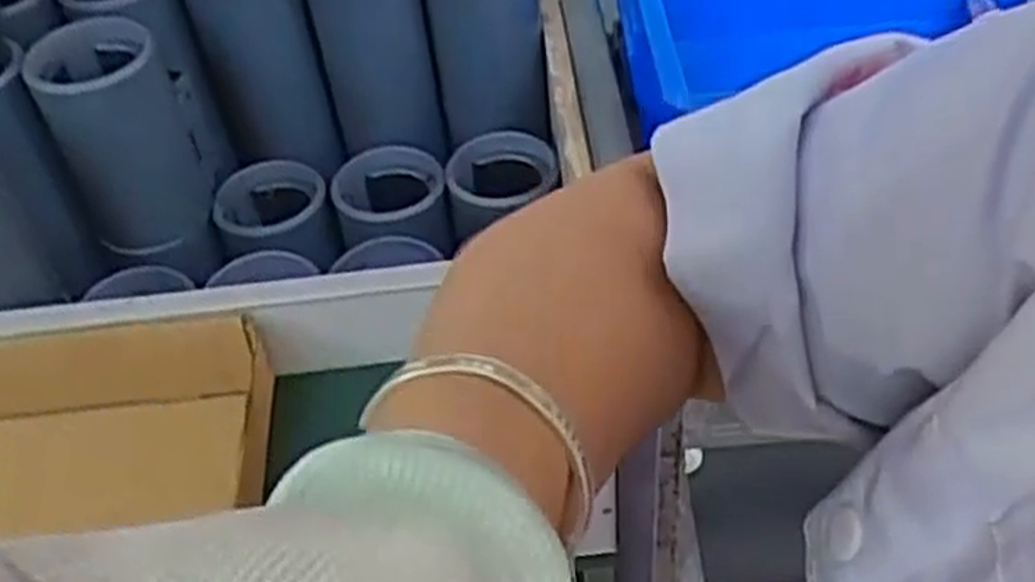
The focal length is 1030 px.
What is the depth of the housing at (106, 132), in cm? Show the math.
Edges: (71, 22), (172, 242)
Actual span ≈ 16.0 cm
Span in the image = √((172 − 71)² + (242 − 22)²) = 242 px
Distance = focal length × actual span ÷ span in the image = 1030 × 16.0 ÷ 242 = 68.1 cm
